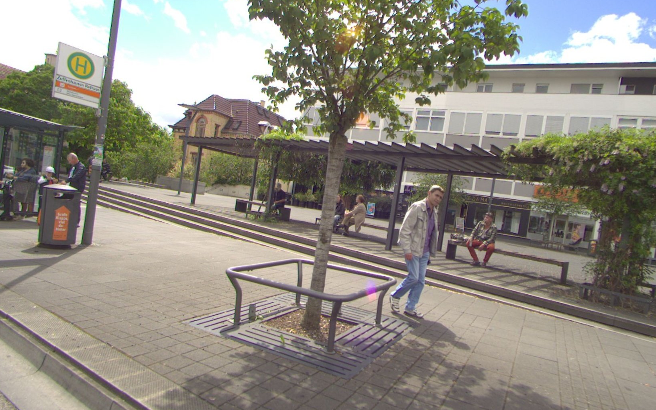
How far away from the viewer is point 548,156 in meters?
7.37

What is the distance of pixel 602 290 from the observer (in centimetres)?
655

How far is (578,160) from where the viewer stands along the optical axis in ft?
22.7

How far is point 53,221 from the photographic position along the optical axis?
22.7ft

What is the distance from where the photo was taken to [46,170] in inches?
393

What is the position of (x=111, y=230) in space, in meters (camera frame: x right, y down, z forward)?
(-5.33, 0.62, 10.11)

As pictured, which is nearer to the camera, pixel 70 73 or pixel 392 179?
pixel 70 73

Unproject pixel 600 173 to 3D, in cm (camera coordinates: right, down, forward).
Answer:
(494, -55, 692)

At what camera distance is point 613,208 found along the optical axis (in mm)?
7024

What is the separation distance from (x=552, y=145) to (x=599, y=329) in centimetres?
338

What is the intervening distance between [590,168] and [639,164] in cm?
72

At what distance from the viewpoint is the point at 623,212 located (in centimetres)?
693

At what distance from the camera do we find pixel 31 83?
57.9 meters

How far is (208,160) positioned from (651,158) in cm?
3508

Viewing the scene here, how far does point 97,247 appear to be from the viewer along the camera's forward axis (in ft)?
25.3

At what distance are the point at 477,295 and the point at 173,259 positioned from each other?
5.43 metres

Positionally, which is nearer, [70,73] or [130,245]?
[70,73]

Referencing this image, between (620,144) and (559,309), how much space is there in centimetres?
293

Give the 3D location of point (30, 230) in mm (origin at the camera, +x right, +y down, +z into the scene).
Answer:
(-6288, 530, 8786)

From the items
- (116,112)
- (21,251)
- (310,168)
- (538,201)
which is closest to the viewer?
(21,251)

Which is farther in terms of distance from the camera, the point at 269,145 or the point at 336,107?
the point at 269,145

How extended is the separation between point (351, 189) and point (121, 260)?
913cm

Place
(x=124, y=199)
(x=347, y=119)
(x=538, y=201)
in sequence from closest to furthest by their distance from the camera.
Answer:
1. (x=347, y=119)
2. (x=124, y=199)
3. (x=538, y=201)
